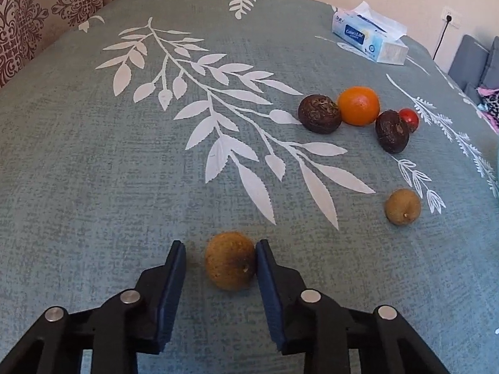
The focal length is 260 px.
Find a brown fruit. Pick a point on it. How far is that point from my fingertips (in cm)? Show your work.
Where the fingertips would meet: pixel (219, 249), depth ≈ 13.1 cm
Brown fruit: pixel (230, 260), depth ≈ 11.1 cm
Forward = object depth - fingertip depth = 11.1 - 13.1 = -2.0 cm
Right of the fingertips ≈ 0.5 cm
Down from the fingertips ≈ 0.0 cm
Straight-line distance = √(forward² + right² + down²) = √((-2.0)² + 0.5² + 0.0²) = 2.1 cm
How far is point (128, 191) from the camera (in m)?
0.149
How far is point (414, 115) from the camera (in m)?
0.214
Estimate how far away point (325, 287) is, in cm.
12.2
